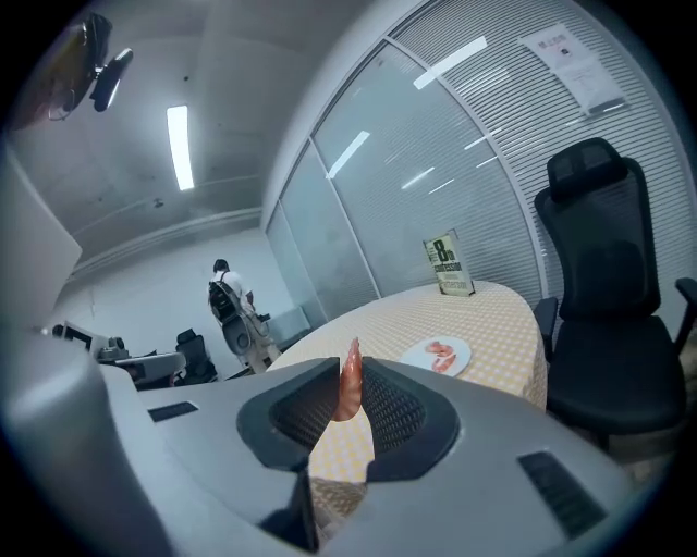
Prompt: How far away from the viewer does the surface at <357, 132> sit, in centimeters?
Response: 95.7 cm

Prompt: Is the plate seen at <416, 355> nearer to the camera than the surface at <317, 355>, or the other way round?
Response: the plate seen at <416, 355>

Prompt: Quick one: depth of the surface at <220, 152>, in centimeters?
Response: 175.0 cm

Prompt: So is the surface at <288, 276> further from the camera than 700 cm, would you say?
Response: no

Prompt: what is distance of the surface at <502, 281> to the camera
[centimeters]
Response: 67.5 cm

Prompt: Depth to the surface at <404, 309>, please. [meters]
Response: 0.715 m

